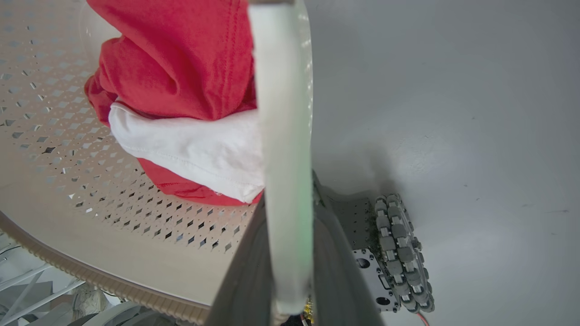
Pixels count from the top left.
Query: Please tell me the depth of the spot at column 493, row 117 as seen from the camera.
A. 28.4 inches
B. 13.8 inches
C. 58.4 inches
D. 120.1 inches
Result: B.
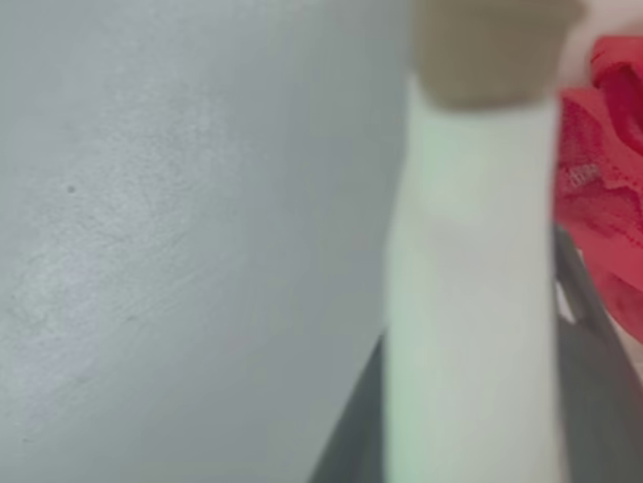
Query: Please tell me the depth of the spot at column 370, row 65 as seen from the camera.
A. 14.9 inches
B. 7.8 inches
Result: B.
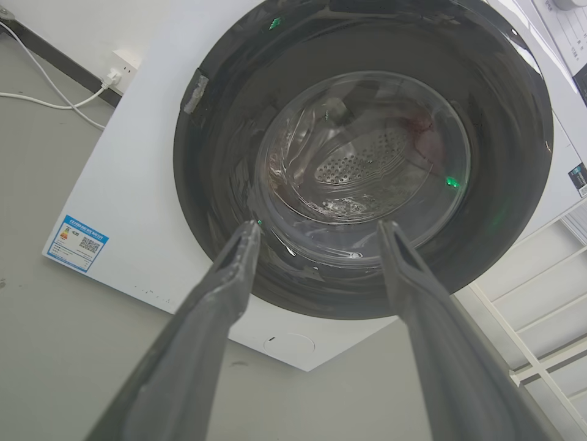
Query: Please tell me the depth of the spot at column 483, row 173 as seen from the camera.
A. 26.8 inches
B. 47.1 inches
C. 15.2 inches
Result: C.
